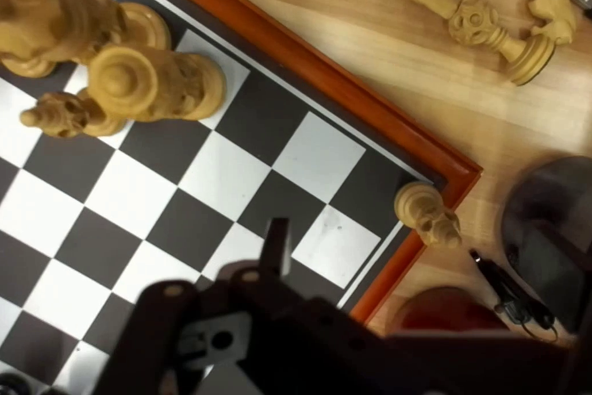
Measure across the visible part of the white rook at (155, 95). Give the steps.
Real span ~ 2.6 cm
Edge pixels: (153, 121), (159, 50)
Span in the image = sqrt((159 - 153)**2 + (121 - 50)**2) = 71 px
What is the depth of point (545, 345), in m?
0.093
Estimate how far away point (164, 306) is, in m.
0.099
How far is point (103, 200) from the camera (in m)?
0.248
